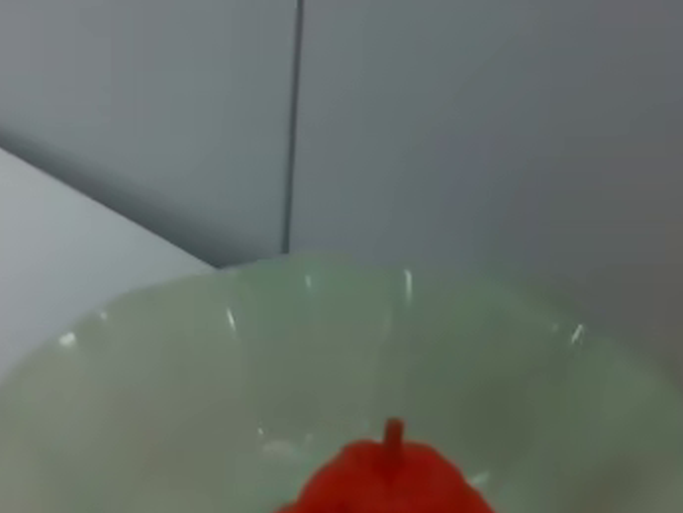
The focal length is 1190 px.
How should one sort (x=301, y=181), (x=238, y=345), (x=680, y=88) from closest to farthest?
(x=680, y=88) → (x=238, y=345) → (x=301, y=181)

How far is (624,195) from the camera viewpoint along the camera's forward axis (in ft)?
1.295

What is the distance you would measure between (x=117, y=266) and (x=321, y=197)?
10.2 cm

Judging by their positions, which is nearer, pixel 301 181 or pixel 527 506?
pixel 527 506

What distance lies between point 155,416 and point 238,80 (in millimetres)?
171

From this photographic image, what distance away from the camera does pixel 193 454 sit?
0.401 m

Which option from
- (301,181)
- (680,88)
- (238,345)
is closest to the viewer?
(680,88)

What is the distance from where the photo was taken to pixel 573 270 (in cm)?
42.0

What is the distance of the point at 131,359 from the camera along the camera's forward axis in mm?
395

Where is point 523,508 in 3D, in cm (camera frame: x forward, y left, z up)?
(39.7, -6.0, -8.4)

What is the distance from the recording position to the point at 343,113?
1.555ft

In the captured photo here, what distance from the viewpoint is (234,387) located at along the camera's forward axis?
0.415 metres

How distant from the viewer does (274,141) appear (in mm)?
509

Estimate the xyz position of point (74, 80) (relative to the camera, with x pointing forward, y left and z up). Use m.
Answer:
(0.584, 0.127, 0.084)

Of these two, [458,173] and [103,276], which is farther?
[103,276]

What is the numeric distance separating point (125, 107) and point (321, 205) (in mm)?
122

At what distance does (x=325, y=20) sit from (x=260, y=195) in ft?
0.309

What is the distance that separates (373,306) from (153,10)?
184 mm

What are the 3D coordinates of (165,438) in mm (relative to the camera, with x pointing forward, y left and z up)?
(396, 57, -59)

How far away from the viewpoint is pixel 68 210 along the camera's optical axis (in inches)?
22.82

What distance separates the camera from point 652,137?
380 mm

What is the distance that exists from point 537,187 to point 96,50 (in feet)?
0.800

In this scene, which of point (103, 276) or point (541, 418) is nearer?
point (541, 418)
